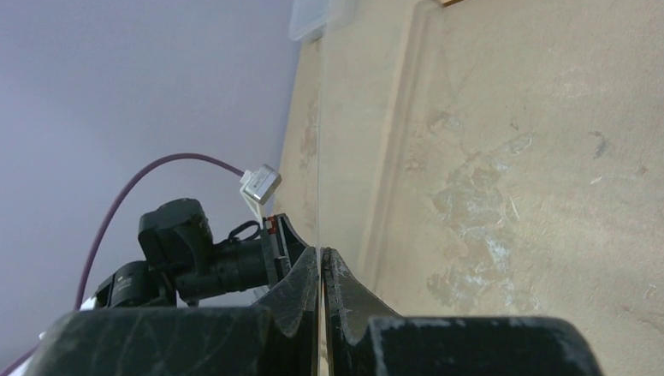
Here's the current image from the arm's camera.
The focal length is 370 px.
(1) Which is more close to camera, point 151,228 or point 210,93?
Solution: Point 151,228
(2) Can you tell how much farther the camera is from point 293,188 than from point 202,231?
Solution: 13.0 inches
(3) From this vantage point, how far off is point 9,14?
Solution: 22.7 inches
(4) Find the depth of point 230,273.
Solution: 16.4 inches
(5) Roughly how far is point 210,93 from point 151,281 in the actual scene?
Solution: 17.4 inches
